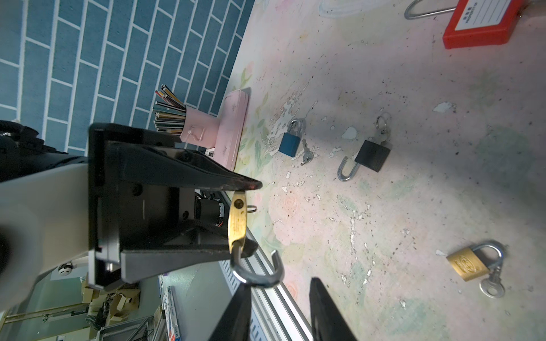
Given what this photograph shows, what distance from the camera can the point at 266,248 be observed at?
36.6cm

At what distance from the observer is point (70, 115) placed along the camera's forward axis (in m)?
0.498

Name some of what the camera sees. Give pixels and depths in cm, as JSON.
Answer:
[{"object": "key", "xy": [492, 288], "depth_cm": 15.7}, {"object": "smaller brass padlock", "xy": [467, 264], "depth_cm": 16.4}]

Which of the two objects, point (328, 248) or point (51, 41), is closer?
point (328, 248)

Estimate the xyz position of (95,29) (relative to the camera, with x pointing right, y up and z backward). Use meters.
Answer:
(-0.432, 0.333, -0.457)

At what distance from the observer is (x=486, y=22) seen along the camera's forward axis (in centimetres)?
16.9

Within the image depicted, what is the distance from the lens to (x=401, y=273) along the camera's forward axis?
0.205 m

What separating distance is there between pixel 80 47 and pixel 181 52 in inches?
8.70

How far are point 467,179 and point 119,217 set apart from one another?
278mm

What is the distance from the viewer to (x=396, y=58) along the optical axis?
0.789 ft

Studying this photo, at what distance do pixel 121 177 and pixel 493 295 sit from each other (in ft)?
0.937

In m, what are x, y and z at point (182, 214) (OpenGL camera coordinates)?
(-0.081, -0.029, -0.163)

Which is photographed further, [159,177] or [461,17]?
[461,17]

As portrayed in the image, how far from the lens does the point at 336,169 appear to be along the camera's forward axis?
0.279 metres

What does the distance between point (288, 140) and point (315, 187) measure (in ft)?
0.315

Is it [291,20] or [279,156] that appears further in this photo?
[291,20]

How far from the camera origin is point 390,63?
0.245m

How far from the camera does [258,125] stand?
0.445m
